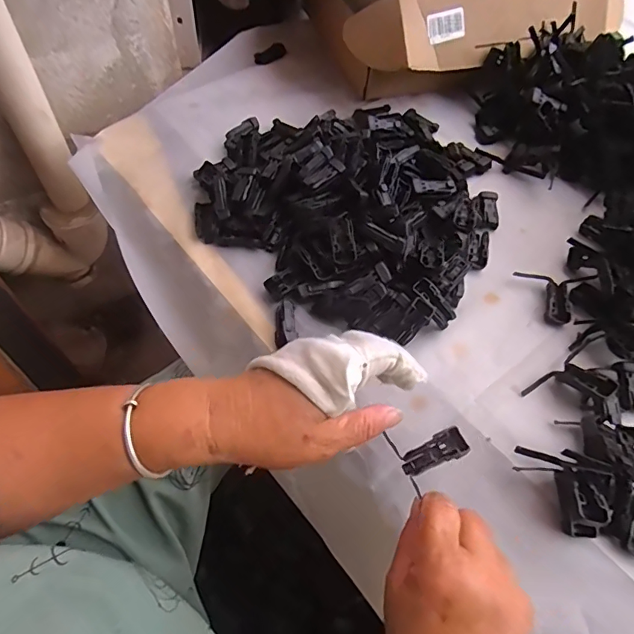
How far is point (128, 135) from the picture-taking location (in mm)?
545

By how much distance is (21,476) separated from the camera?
26.5 centimetres

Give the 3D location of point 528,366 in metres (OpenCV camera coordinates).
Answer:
(0.187, 0.044, 0.409)

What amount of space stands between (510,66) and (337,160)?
26.8 centimetres

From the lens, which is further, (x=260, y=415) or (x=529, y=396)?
(x=529, y=396)

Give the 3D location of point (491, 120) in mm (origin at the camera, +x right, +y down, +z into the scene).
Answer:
(217, -244, 574)

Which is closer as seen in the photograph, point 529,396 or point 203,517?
point 529,396

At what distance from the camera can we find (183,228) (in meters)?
0.47

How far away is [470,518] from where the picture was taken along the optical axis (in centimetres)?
28.7

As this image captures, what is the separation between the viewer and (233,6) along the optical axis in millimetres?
662

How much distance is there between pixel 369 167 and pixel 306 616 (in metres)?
0.45

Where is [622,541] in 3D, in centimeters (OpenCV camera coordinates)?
(22.2, 16.3, 33.6)

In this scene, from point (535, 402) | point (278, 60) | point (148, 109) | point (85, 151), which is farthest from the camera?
point (278, 60)

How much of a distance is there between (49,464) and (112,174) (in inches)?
13.82

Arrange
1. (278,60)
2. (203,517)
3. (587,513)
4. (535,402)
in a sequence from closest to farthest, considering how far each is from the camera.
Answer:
(587,513), (535,402), (203,517), (278,60)

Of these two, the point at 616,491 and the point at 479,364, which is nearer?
the point at 616,491

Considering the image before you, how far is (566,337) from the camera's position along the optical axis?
1.395ft

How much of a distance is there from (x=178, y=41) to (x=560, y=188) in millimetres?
542

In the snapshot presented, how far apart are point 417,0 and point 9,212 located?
60.1 centimetres

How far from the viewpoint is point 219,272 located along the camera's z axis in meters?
0.45

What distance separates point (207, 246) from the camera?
1.547 feet

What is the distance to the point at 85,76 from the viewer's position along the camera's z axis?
0.58 metres

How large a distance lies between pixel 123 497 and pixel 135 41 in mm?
540
